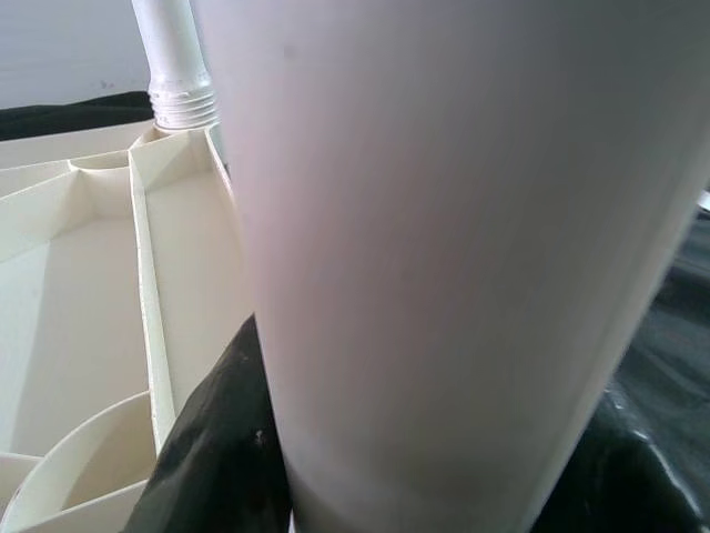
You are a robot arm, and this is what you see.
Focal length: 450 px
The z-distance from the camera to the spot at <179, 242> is 9.7 inches.
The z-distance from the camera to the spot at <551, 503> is 2.4 inches.
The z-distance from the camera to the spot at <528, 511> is 2.4 inches.
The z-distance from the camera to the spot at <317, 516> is 2.5 inches.
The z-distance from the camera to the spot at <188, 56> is 11.4 inches.
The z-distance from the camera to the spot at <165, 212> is 10.7 inches.
